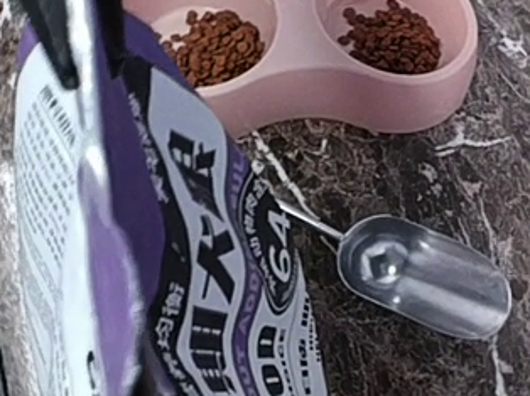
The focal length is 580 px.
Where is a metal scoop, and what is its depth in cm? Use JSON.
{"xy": [394, 262], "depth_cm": 35.4}
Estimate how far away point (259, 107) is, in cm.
40.8
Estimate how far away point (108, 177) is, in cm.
9.9
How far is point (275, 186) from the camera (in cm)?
41.2
